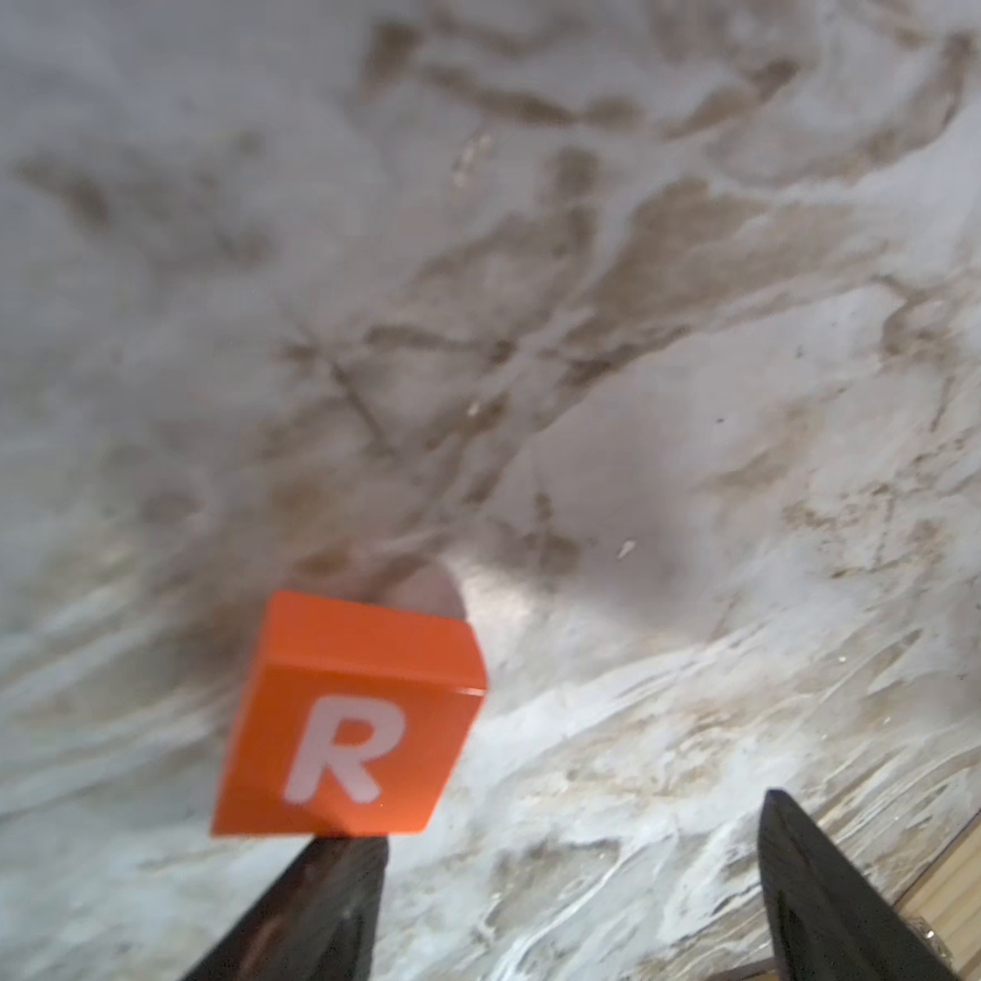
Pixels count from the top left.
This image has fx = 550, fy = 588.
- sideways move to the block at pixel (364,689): 27 mm to the left
